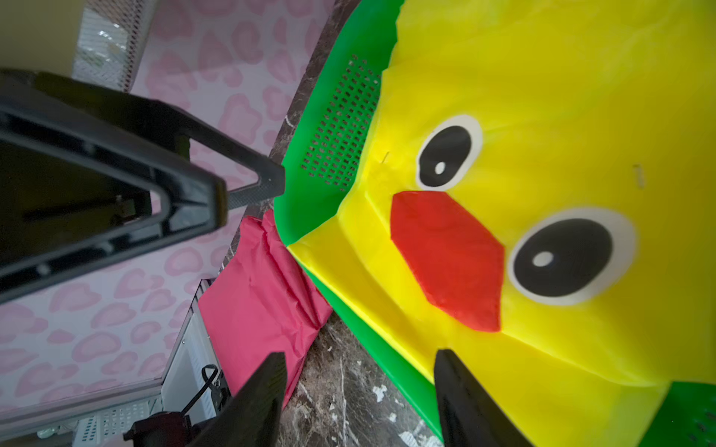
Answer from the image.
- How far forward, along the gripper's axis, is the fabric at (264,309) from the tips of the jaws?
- Roughly 20.9cm
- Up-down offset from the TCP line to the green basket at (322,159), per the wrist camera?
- Up by 1.9cm
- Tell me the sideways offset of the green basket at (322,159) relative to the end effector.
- Left by 4.1cm
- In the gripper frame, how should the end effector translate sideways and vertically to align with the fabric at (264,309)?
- Left by 13.2cm and down by 17.7cm
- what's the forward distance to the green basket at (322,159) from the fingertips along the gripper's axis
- Roughly 23.5cm
